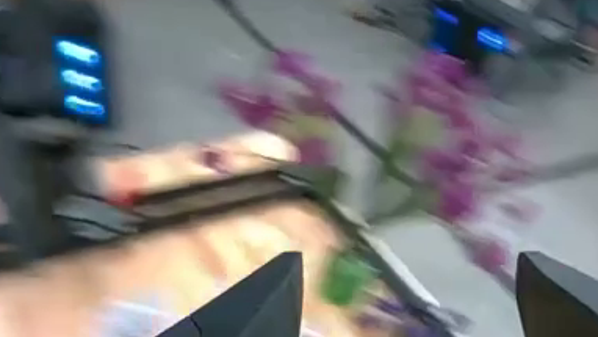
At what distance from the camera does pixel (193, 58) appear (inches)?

120.1 in

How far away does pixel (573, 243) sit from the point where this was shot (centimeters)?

212.9 cm

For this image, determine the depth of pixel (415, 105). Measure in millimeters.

574 mm

